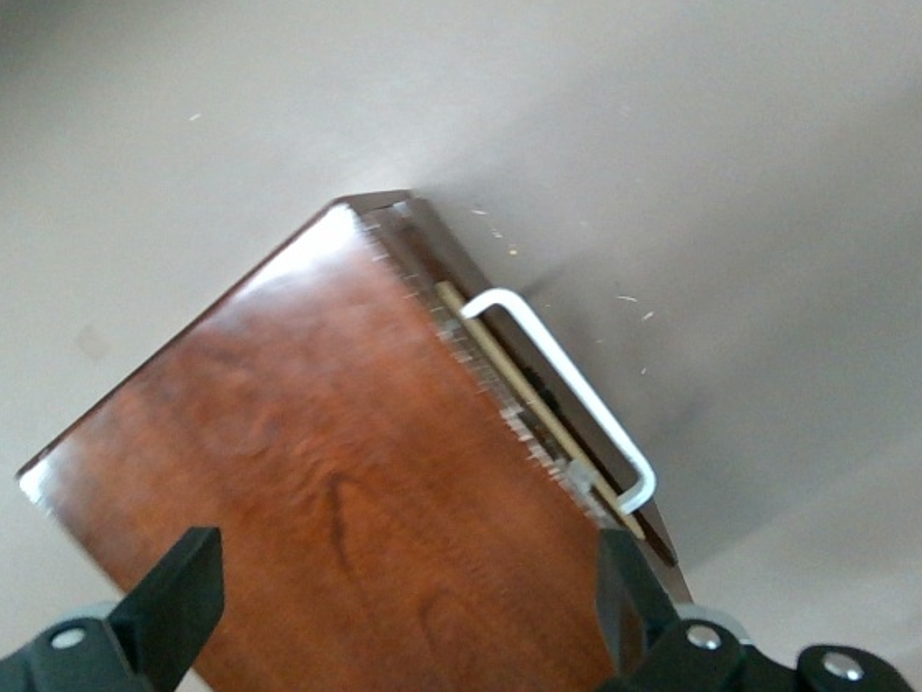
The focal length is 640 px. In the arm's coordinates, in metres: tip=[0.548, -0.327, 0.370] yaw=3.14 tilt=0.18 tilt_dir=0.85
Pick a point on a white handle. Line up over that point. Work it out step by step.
White handle: at (502, 297)
Spot straight below the gripper: (473, 339)
Error right in the image ≈ 0.016 m
Error up in the image ≈ 0.016 m
Image right, in the arm's axes = (cos(yaw), sin(yaw)) = (cos(3.14), sin(3.14)) = (-1.000, 0.002)
Image up, in the arm's axes = (-sin(yaw), cos(yaw)) = (-0.002, -1.000)
Move = error right · image right + error up · image up = 0.016 · (-1.000, 0.002) + 0.016 · (-0.002, -1.000) = (-0.016, -0.016) m
Goal = tip + move = (0.548, -0.327) + (-0.016, -0.016) = (0.532, -0.343) m
Length of the move = √((-0.016)² + (-0.016)²) = 0.023 m
Lined up already (within 0.02 m)? 0.023 ≥ 0.02, so no
